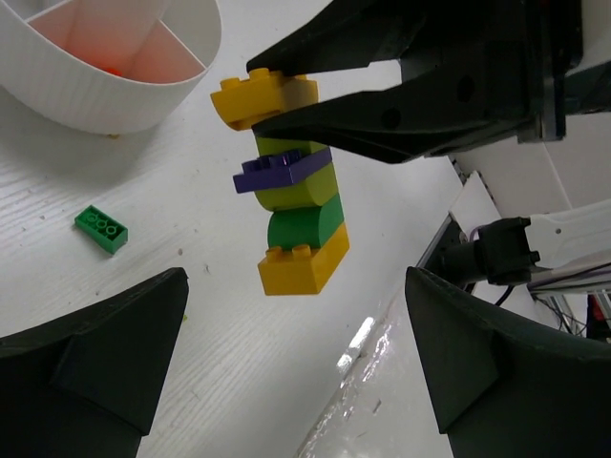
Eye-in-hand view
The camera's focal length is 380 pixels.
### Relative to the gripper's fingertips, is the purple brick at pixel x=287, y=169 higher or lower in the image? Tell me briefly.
In the image, the purple brick at pixel x=287, y=169 appears higher than the gripper's fingertips.

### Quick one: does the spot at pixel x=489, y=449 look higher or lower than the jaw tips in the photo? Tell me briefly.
In the photo, the spot at pixel x=489, y=449 appears lower than the jaw tips.

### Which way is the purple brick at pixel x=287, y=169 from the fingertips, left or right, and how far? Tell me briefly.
Just about 0.3 centimeters to the left.

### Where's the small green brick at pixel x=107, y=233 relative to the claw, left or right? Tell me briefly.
Confirmed: left.

